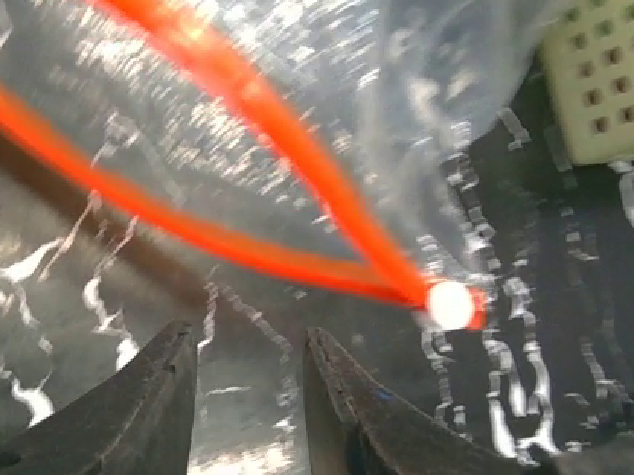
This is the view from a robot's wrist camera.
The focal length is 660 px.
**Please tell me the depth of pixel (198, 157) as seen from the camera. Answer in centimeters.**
About 24.8 centimeters.

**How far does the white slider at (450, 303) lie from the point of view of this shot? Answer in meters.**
About 0.214 meters.

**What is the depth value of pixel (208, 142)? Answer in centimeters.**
About 25.2 centimeters.

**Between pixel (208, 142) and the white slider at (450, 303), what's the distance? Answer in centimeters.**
About 10.9 centimeters.

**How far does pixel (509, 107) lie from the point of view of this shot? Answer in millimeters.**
About 351 millimeters.

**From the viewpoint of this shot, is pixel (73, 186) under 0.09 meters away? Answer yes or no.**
No.

